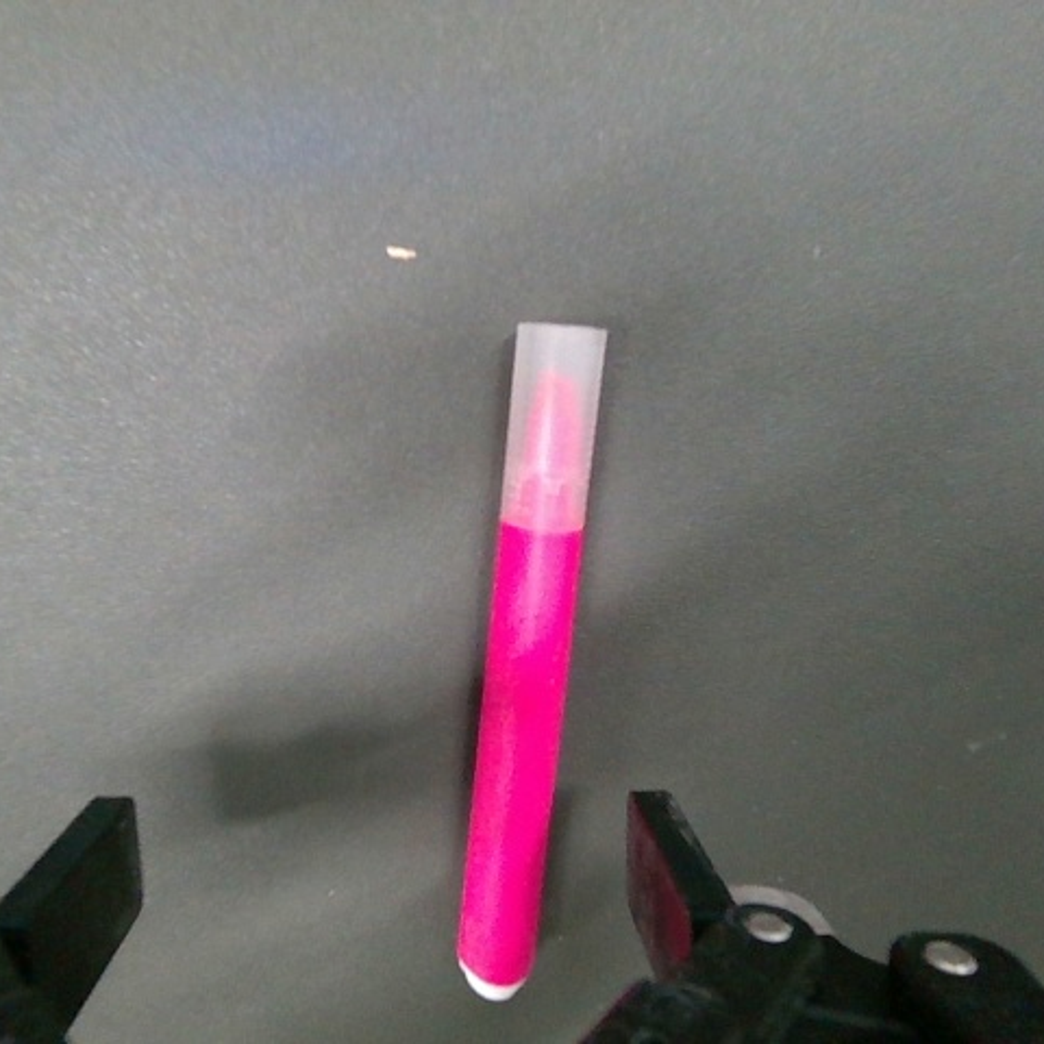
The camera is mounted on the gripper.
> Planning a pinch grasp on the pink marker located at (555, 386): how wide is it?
Best guess: 15 millimeters.
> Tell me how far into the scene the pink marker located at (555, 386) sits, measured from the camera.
That's 150 millimeters.
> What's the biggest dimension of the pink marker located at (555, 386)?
Somewhere around 132 millimeters.
